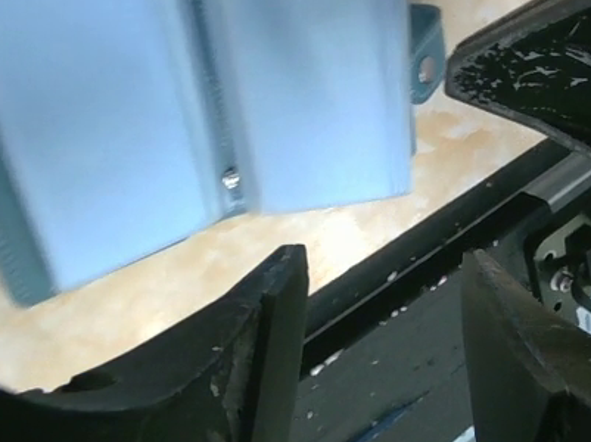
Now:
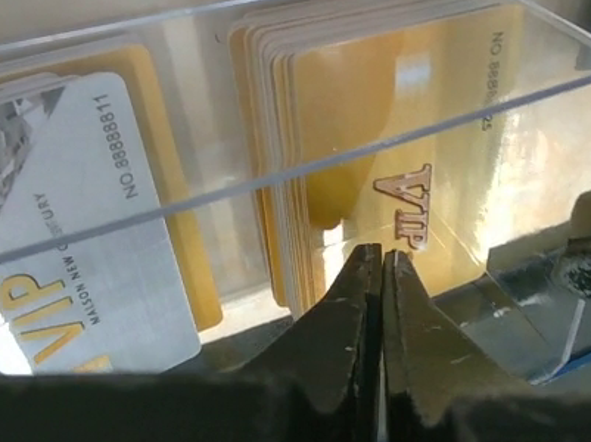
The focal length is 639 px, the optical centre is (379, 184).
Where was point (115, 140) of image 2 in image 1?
out of view
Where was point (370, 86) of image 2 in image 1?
out of view
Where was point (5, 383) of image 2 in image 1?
on the gripper
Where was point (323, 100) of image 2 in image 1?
out of view
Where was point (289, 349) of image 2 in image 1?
on the gripper
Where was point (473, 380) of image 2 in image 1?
on the gripper
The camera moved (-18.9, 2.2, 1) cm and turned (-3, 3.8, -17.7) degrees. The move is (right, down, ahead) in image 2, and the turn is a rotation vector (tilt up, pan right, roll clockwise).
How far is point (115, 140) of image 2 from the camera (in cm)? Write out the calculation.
In image 1: out of view, so can't triangulate
Depth ≈ 12.6 cm
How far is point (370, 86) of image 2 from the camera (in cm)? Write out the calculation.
In image 1: out of view, so can't triangulate
Depth ≈ 13.1 cm
